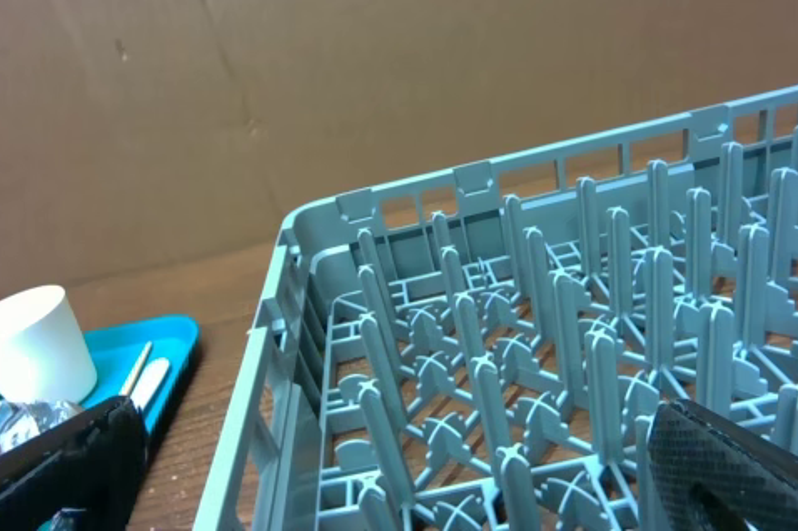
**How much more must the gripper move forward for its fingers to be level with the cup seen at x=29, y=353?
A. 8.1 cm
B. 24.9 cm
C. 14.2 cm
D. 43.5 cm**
B

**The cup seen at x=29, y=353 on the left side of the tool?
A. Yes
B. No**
A

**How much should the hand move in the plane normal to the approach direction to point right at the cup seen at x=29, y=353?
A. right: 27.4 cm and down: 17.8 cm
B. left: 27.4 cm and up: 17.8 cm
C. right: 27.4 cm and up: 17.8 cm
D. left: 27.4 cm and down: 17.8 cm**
D

